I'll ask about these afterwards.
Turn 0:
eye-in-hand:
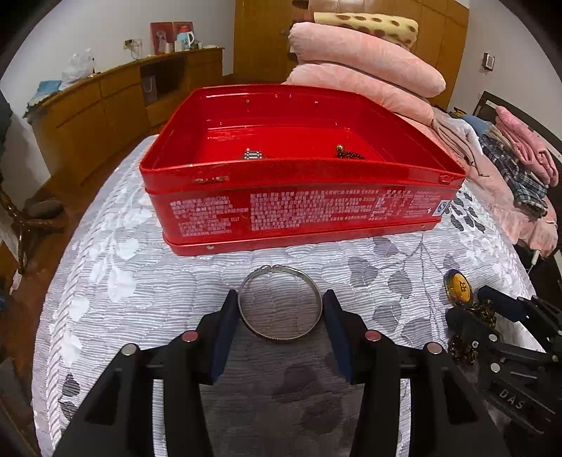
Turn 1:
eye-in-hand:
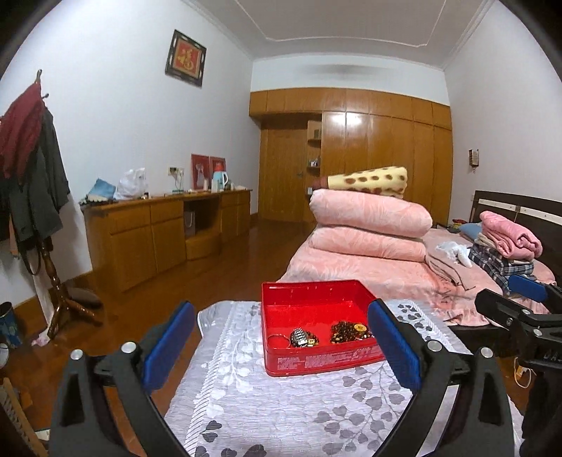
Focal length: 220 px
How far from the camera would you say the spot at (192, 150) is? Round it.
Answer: 229 cm or so.
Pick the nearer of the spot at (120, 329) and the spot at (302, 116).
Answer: The spot at (120, 329) is closest.
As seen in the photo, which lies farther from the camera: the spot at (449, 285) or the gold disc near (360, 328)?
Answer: The spot at (449, 285) is farther.
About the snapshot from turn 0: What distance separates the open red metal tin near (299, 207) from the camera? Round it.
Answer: That's 12 cm.
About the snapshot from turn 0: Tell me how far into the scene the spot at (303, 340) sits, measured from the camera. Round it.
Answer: Around 11 cm.
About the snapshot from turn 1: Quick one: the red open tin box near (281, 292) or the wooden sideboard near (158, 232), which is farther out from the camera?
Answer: It's the wooden sideboard.
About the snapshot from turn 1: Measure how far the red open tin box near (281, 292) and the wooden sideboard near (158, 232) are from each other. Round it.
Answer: Just about 138 cm.
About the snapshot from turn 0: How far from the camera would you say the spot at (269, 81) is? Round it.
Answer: It's about 289 cm away.
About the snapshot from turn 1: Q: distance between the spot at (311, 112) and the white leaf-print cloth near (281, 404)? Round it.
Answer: ~371 cm
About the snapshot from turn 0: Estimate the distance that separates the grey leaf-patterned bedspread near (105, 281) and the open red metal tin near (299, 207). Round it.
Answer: Around 14 cm.
